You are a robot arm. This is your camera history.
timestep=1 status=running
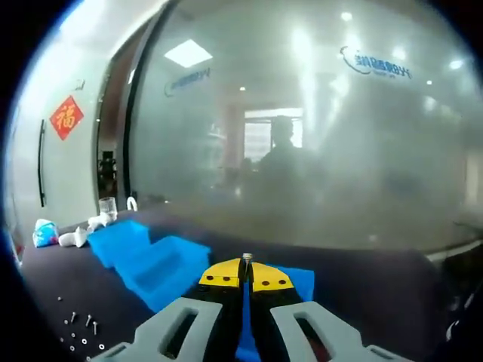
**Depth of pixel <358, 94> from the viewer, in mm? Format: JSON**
{"answer_mm": 286}

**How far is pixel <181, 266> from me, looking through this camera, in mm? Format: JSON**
{"answer_mm": 291}

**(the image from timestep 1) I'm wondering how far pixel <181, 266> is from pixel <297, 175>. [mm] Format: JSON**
{"answer_mm": 343}

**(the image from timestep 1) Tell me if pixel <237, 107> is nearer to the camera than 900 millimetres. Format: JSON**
{"answer": true}

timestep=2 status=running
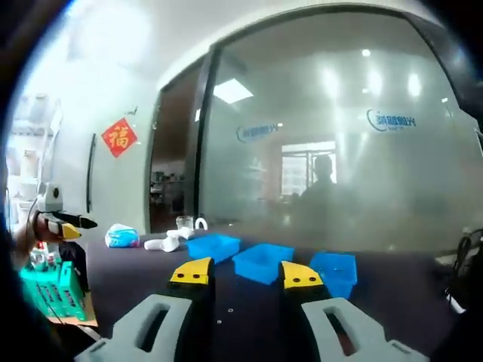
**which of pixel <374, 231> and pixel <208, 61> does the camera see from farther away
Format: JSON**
{"answer": "pixel <208, 61>"}

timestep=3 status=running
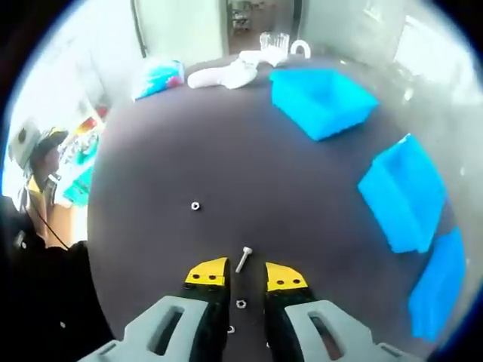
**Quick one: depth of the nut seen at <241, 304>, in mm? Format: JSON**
{"answer_mm": 113}

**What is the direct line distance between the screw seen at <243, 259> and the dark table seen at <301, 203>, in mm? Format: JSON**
{"answer_mm": 80}

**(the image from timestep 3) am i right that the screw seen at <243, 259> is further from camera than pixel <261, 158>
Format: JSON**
{"answer": false}

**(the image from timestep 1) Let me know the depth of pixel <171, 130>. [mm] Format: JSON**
{"answer_mm": 522}

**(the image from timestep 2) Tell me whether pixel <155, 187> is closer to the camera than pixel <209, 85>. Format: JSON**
{"answer": false}

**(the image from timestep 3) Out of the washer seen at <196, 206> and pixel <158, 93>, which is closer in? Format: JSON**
{"answer": "washer seen at <196, 206>"}

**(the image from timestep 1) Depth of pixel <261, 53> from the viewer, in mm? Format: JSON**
{"answer_mm": 355}

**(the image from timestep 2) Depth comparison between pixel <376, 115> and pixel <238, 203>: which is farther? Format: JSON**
{"answer": "pixel <238, 203>"}

